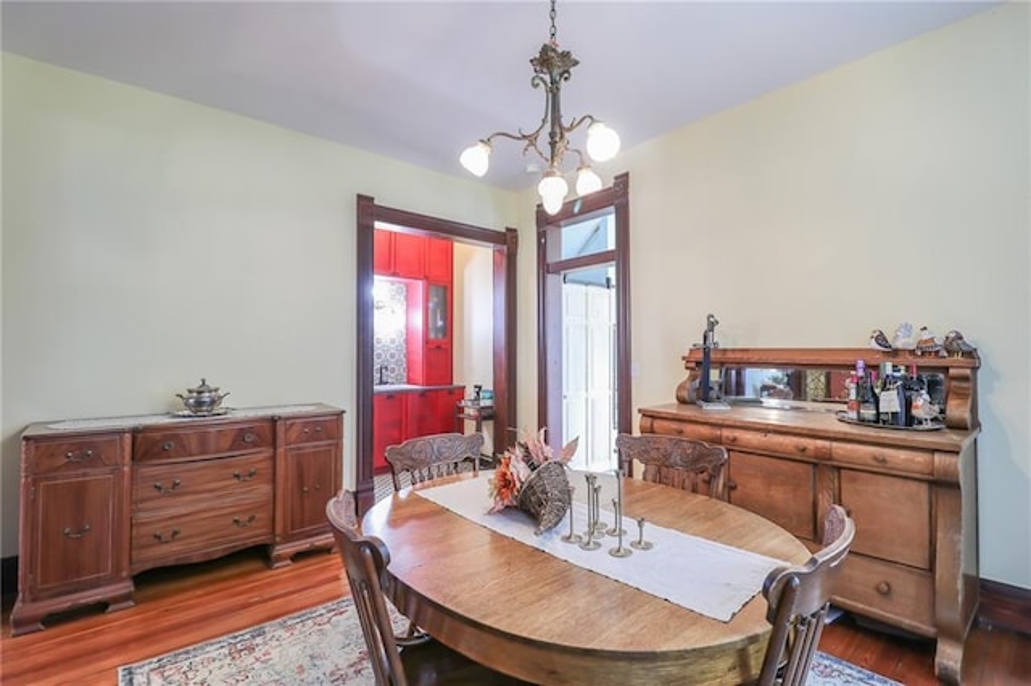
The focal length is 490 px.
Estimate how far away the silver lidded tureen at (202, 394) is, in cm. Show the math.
Opposite edges: (174, 395), (229, 395)
Actual span ≈ 32.3 cm
Apparent span = 229 - 174 = 55 px
Depth = focal length · actual span / apparent span = 490 · 32.3 / 55 = 287.8 cm
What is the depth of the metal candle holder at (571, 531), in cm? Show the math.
Opposite edges: (573, 487), (565, 543)
Actual span ≈ 16.0 cm
Apparent span = √((573 - 565)² + (543 - 487)²) = 57 px
Depth = focal length · actual span / apparent span = 490 · 16.0 / 57 = 137.5 cm
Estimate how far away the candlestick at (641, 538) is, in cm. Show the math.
Opposite edges: (638, 518), (648, 550)
Actual span ≈ 9.2 cm
Apparent span = √((648 - 638)² + (550 - 518)²) = 34 px
Depth = focal length · actual span / apparent span = 490 · 9.2 / 34 = 132.6 cm
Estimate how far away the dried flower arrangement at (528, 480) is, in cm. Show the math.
Opposite edges: (541, 428), (541, 533)
Actual span ≈ 32.8 cm
Apparent span = 533 - 428 = 105 px
Depth = focal length · actual span / apparent span = 490 · 32.8 / 105 = 153.1 cm
